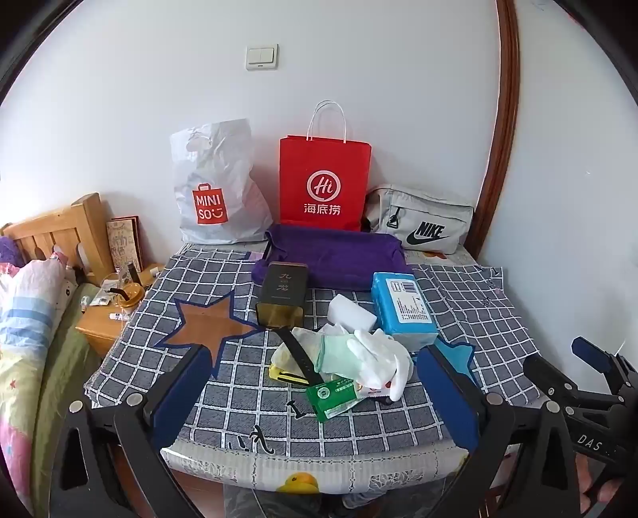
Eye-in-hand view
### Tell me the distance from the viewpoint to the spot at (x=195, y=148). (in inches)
Its depth is about 17.4 inches.

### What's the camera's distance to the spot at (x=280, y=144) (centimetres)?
Roughly 53.3 centimetres.

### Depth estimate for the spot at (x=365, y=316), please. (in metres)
Depth: 0.392 metres.

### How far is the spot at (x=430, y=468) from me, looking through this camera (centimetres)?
Approximately 23.2 centimetres.

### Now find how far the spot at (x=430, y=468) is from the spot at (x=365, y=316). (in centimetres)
My estimate is 26.7 centimetres.

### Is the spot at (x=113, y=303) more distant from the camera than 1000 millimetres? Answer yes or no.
No

